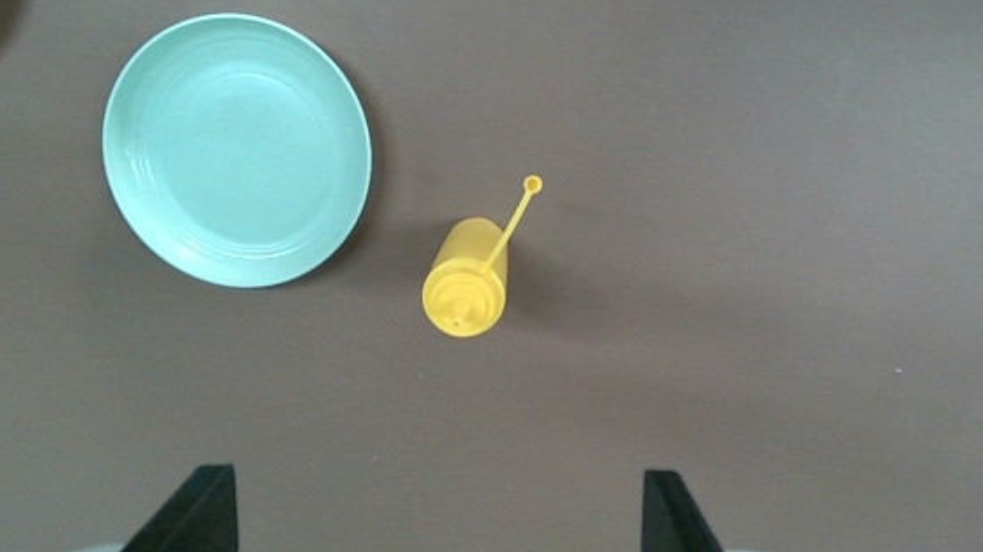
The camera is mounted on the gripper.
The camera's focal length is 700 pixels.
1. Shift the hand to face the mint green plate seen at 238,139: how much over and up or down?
177 millimeters to the left and 87 millimeters up.
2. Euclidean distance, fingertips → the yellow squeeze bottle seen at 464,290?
Approximately 230 millimeters.
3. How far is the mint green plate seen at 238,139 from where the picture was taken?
Looks like 523 millimeters.
